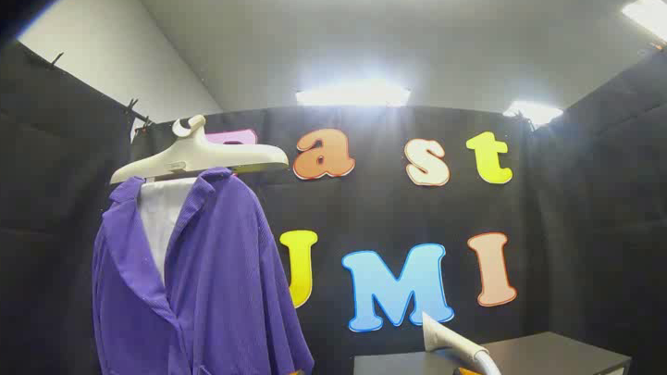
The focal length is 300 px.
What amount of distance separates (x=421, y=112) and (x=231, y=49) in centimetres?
227.4

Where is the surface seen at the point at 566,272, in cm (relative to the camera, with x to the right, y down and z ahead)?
(81.1, 30.4, 79.1)

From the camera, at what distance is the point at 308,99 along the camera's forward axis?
318.5cm

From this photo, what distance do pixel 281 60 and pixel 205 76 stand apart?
88.3cm

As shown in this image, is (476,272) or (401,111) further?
(401,111)

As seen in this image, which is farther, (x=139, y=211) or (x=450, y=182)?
(x=450, y=182)

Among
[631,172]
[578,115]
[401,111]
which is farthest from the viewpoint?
[401,111]

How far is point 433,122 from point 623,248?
910mm

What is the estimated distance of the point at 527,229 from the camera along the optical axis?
981mm

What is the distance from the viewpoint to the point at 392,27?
225.7cm

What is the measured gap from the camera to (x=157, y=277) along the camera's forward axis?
412 mm

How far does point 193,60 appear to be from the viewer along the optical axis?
2.653 metres

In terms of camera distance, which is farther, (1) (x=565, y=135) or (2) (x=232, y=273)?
(1) (x=565, y=135)

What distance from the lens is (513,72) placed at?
8.215 ft

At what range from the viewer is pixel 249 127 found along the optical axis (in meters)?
1.166

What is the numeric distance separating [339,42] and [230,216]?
261.7 cm

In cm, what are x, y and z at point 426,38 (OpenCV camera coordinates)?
(73.8, -157.7, 232.7)

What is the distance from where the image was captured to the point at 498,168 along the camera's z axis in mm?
1096

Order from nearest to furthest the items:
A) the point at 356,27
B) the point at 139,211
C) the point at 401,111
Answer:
the point at 139,211, the point at 401,111, the point at 356,27

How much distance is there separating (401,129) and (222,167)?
2.808 feet

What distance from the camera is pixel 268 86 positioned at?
3.212 meters

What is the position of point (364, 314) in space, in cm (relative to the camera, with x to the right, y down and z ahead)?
(8.9, 45.4, 87.2)

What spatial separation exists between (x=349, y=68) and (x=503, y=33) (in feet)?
5.025
